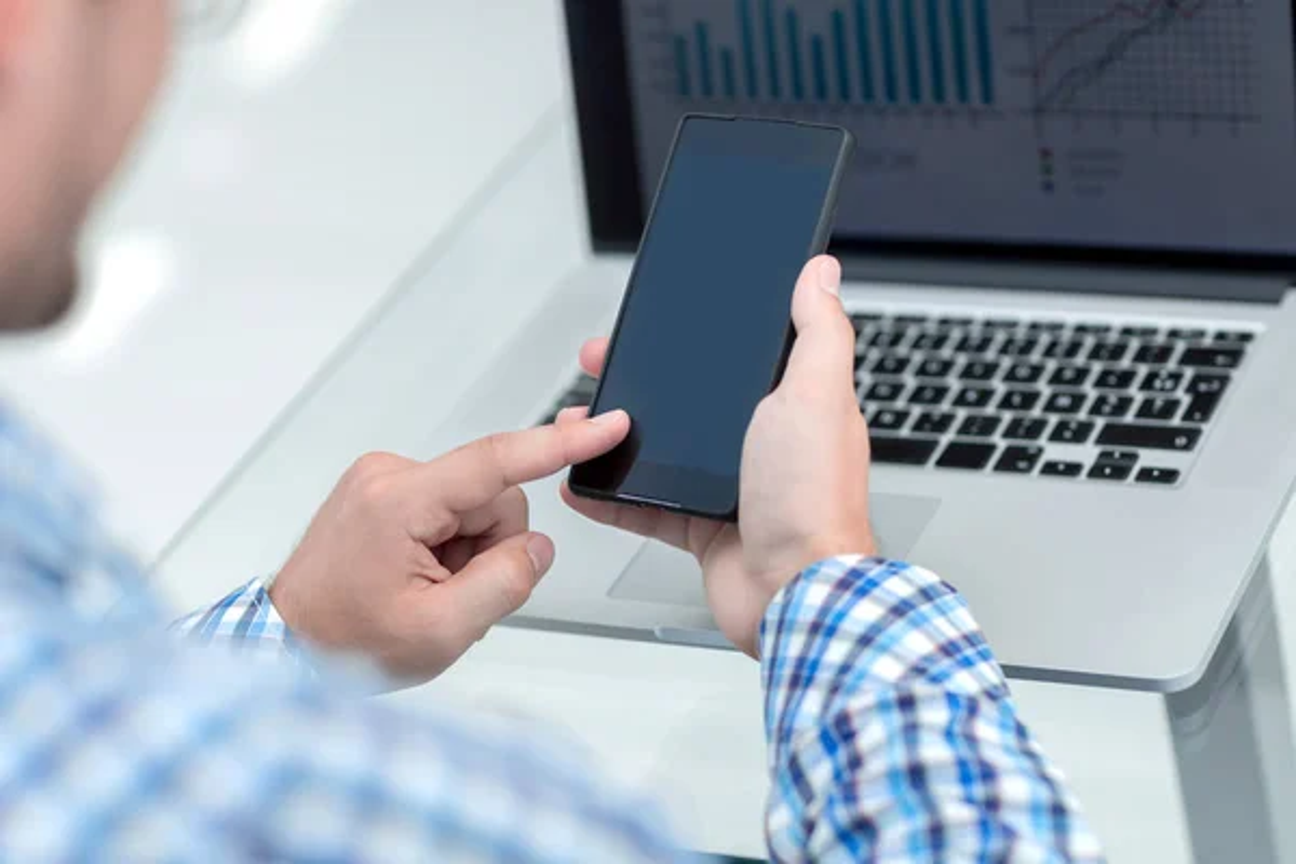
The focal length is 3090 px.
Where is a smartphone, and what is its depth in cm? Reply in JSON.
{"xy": [713, 305], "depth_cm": 115.0}
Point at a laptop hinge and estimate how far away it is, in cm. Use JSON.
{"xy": [1076, 279], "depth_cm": 136.2}
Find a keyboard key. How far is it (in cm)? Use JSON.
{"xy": [1150, 437], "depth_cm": 125.3}
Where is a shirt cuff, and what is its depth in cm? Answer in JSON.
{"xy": [873, 631], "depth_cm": 96.5}
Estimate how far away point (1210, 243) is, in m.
1.339
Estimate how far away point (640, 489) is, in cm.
113.3
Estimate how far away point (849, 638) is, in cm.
96.3
